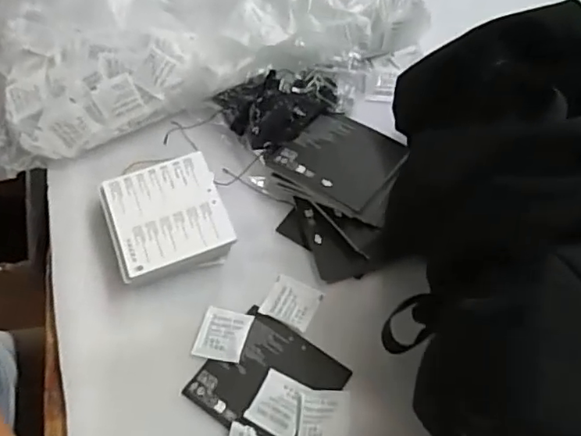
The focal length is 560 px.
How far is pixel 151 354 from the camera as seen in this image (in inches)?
17.90

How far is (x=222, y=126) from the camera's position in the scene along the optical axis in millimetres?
559

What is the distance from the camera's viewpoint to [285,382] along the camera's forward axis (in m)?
0.432

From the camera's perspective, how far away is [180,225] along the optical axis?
19.02 inches

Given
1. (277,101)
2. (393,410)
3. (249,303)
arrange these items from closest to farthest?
(393,410), (249,303), (277,101)

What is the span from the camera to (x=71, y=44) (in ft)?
1.793

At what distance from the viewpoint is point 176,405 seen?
1.415ft

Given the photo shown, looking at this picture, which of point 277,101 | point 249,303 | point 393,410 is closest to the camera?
point 393,410

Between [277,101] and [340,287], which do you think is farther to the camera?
[277,101]

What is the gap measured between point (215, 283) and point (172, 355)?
6.8 cm

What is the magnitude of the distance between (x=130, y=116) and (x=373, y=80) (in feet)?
0.811

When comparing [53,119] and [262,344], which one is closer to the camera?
[262,344]

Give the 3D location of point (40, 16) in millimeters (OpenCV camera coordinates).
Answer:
(-245, -198, 569)

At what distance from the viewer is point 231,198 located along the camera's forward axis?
21.01 inches

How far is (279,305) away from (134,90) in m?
0.247

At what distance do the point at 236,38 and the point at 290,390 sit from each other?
0.330 meters

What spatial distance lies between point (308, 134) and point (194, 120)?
0.398ft

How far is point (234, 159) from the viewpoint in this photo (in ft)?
1.799

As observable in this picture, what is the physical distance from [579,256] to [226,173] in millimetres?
349

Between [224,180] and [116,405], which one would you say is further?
[224,180]

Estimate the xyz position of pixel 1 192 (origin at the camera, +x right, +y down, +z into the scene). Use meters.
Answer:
(-0.569, -0.050, 1.145)

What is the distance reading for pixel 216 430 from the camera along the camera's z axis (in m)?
0.418

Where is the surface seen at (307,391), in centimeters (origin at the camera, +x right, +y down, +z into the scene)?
(1.3, 13.1, 42.7)
